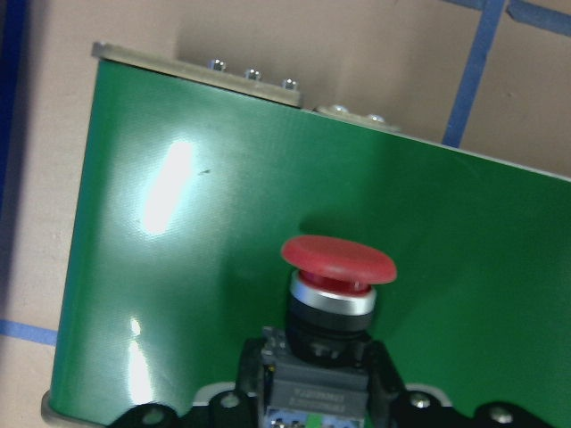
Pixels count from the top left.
I want to know how far the spot at (x=161, y=405) is from the spot at (x=388, y=205).
A: 10.7 cm
B: 5.8 cm
A
Can you tell how far the spot at (x=161, y=405) is from the camera?
A: 10.9 cm
B: 7.7 cm
A
Depth estimate for the spot at (x=476, y=91), please.
A: 11.3 cm
B: 42.8 cm
C: 5.8 cm
D: 22.0 cm
D
Give me the depth of the spot at (x=432, y=378).
A: 9.3 cm
B: 18.0 cm
C: 4.8 cm
B
